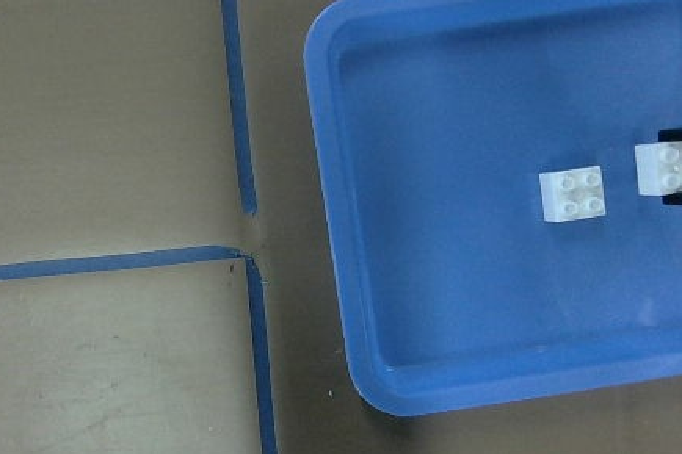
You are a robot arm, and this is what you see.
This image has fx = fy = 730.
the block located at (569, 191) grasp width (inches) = 1.4
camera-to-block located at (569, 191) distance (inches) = 18.2
